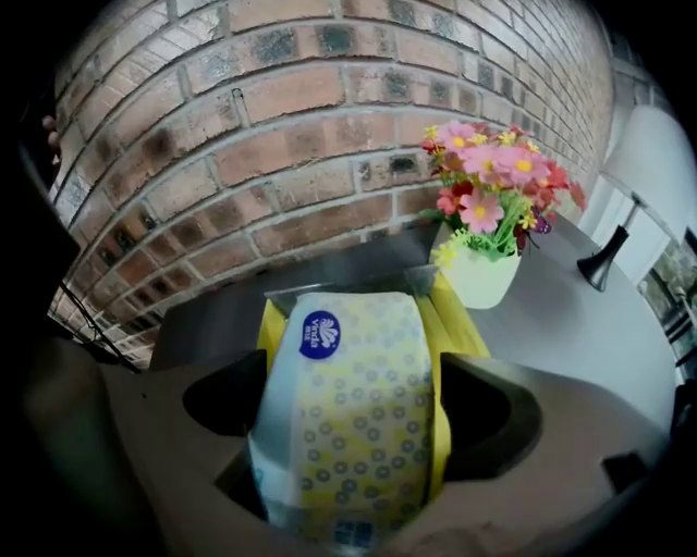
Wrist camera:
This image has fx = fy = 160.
<question>Which is the more distant of the yellow box seen at (453,322) and the surface at (392,261)?</question>
<answer>surface at (392,261)</answer>
<question>Which is the more distant of the surface at (473,178) and the surface at (301,132)?</question>
<answer>surface at (301,132)</answer>
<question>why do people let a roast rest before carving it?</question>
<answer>resting helps the meat hold on to its juices so less runs out when you cut it.</answer>
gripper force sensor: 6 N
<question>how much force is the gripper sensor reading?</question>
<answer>the gripper force sensor reads 6 N.</answer>
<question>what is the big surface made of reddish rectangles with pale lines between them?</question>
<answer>a brick wall</answer>
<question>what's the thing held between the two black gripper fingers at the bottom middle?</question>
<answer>it's a soft plastic-wrapped pack with a vinda logo on it.</answer>
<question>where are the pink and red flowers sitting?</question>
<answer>in a pale green pot</answer>
